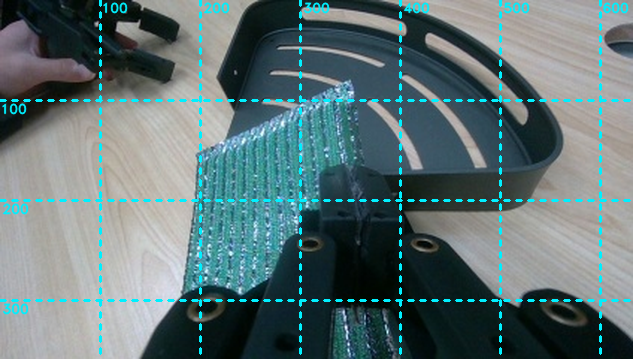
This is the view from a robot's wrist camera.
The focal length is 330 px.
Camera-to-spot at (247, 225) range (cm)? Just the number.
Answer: 15.1
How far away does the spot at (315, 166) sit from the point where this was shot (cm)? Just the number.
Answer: 14.3
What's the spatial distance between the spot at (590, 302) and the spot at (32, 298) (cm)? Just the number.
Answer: 33.6
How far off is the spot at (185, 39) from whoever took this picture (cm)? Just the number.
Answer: 39.0
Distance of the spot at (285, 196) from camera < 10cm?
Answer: No
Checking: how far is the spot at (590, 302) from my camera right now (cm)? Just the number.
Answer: 15.9
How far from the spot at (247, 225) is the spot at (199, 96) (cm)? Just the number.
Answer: 21.2
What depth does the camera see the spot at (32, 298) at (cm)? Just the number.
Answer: 22.1
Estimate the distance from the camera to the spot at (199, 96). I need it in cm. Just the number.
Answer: 31.7
